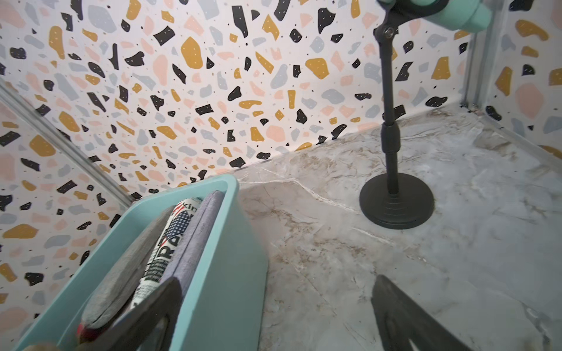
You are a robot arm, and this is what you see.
Input: The distance from the gripper fingertips to the black stand at 395,196 is what, in inches? A rough figure will do. Tell me briefly.
Output: 12 inches, roughly.
